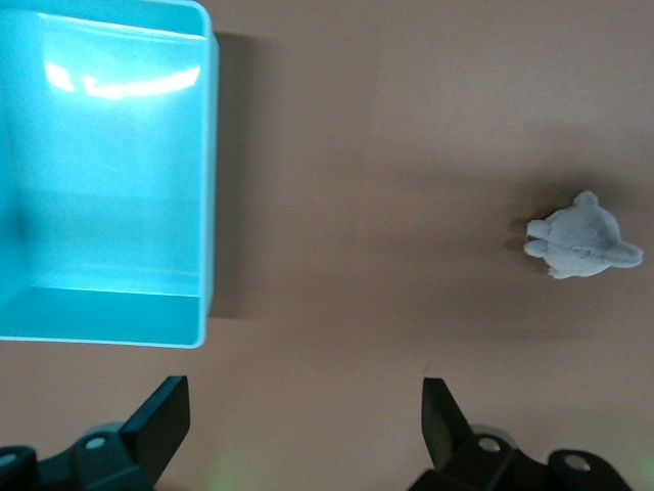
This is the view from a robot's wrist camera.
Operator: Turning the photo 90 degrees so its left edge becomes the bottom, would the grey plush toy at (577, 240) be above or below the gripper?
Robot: above
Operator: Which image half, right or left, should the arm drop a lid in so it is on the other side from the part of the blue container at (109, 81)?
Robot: right
